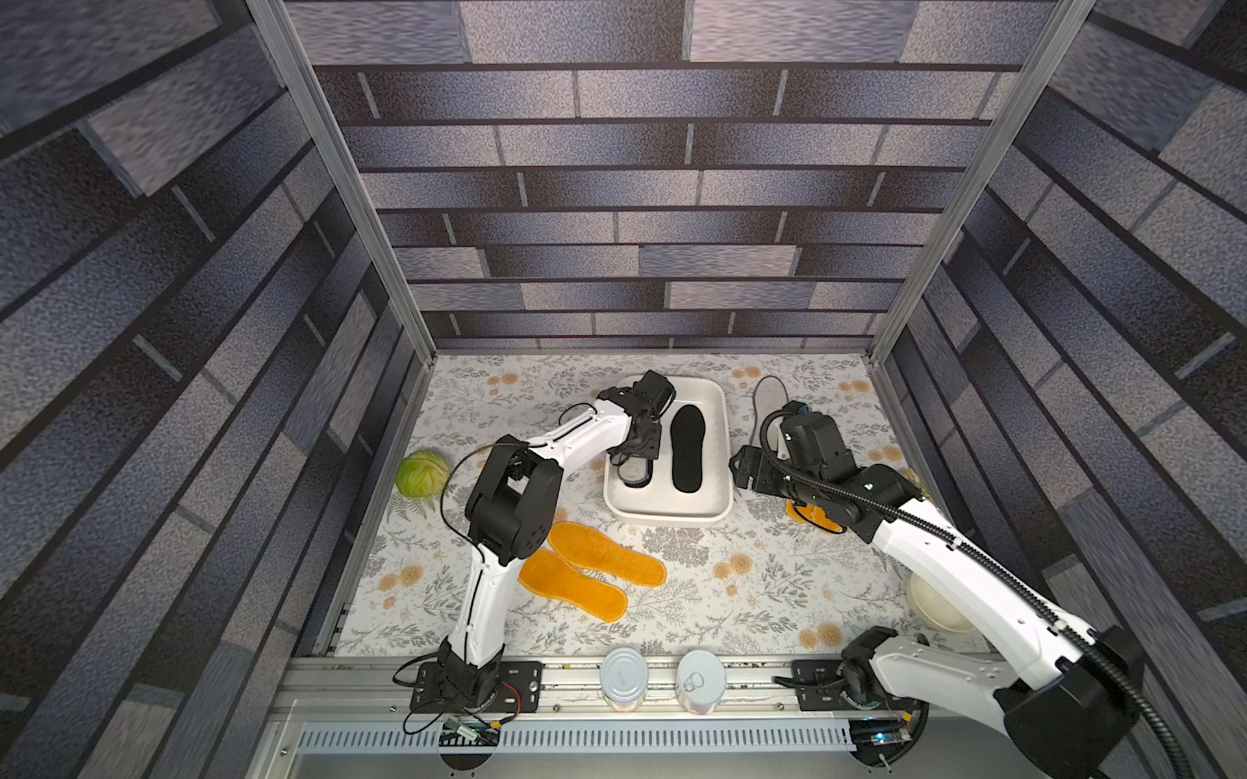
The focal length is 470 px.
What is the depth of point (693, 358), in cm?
122.8
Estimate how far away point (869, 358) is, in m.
1.258
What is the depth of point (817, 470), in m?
0.580
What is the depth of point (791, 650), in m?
0.795
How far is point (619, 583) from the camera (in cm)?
86.5
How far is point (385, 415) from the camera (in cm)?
109.3
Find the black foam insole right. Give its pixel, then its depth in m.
(688, 424), 1.080 m
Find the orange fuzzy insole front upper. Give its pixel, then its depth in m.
(579, 546), 0.899 m
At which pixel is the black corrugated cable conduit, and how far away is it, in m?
(823, 494), 0.578 m
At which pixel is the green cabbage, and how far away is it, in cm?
(423, 472), 91.7 cm
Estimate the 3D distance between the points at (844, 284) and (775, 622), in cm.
77.3
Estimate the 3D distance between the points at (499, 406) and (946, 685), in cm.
94.6
